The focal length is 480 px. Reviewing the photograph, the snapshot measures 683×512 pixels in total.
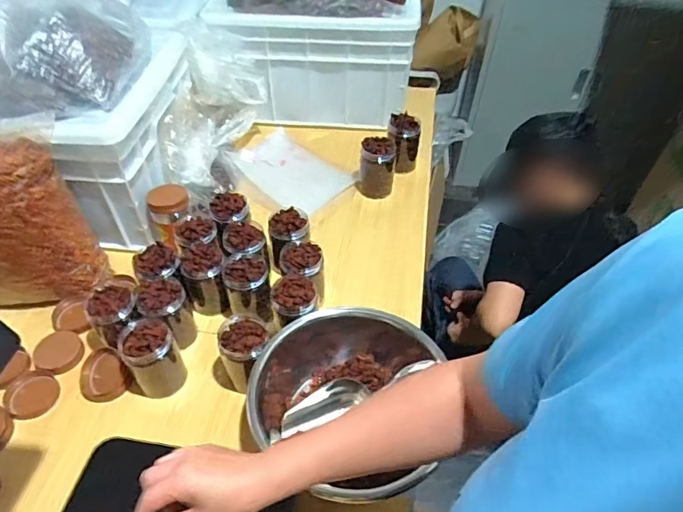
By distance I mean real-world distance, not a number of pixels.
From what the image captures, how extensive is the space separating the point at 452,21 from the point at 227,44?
1.09 m

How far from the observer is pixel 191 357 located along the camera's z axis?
0.85 meters

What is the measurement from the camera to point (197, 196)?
1026 mm

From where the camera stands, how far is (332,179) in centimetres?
115.9

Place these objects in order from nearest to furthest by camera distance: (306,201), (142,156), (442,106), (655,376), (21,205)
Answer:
(655,376) → (21,205) → (142,156) → (306,201) → (442,106)

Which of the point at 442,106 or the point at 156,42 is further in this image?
the point at 442,106

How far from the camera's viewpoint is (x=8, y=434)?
71.2 centimetres

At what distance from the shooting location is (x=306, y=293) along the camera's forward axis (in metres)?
0.78

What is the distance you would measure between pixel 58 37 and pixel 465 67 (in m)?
1.52

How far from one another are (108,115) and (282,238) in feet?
1.25

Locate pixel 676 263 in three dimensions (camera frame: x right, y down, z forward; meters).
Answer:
(0.163, 0.004, 0.238)

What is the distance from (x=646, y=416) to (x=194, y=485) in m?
0.35

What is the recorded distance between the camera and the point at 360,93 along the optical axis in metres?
1.33

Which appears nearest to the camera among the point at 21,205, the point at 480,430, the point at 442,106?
the point at 480,430

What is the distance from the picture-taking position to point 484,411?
1.409 ft

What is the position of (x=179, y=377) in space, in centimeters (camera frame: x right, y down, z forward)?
(-27.4, 20.6, 78.7)

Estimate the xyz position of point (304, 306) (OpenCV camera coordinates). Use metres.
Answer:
(-0.061, 0.083, 0.761)

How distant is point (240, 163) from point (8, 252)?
0.57 m

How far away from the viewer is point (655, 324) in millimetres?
233

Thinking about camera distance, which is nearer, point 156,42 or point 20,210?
point 20,210

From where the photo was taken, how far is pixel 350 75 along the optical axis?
1.25 meters

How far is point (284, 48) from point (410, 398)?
39.11 inches
